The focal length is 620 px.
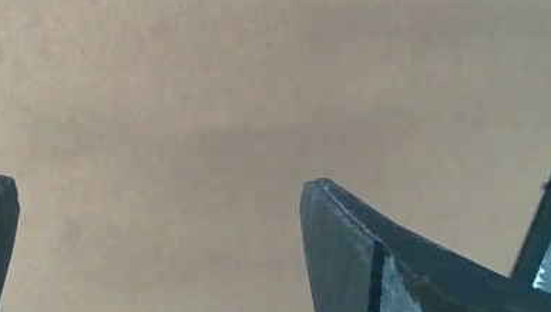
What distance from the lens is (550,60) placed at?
1.124 ft

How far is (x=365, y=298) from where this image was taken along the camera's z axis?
10.4 centimetres

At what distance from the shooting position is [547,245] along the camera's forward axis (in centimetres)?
39.4

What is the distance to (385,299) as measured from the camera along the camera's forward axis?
0.095 m
